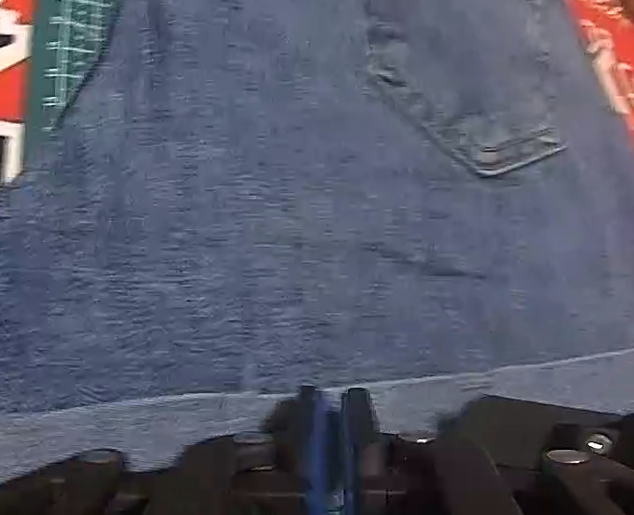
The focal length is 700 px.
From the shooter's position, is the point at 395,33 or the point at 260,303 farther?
the point at 395,33

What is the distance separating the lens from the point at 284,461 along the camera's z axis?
0.107m

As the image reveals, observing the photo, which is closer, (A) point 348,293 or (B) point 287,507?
(B) point 287,507

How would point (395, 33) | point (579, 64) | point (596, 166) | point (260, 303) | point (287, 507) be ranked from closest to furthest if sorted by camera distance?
point (287, 507) → point (260, 303) → point (395, 33) → point (596, 166) → point (579, 64)

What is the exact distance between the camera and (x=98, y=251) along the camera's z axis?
15.4 centimetres

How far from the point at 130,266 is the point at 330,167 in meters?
0.074

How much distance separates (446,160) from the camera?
0.237m

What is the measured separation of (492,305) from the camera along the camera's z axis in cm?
22.5

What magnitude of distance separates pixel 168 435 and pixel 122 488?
6.1cm

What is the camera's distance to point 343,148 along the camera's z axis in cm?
21.5

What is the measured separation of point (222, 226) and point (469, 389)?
9.0 cm

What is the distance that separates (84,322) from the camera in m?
0.145

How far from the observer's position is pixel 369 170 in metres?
0.216

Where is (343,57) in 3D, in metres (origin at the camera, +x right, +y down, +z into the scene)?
(0.009, -0.068, 0.230)

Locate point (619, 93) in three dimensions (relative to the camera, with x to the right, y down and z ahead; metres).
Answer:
(0.176, -0.095, 0.368)

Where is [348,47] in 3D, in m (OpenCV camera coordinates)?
(0.011, -0.073, 0.233)

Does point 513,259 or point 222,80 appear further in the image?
point 513,259

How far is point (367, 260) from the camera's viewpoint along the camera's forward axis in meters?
0.203

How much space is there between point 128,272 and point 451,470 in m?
0.096

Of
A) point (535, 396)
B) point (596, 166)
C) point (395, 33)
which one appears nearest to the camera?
point (535, 396)

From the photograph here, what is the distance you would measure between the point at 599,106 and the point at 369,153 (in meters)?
0.154

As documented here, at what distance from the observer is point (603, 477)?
3.34 inches
